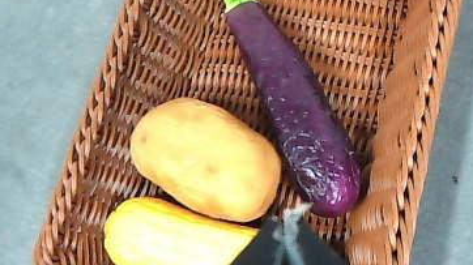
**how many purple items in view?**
one

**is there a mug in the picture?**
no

**Please work out how wide the potato @ (x=205, y=159) is.**
56 mm

**How long does the potato @ (x=205, y=159) measure from end to end?**
86 mm

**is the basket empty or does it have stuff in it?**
has stuff in it

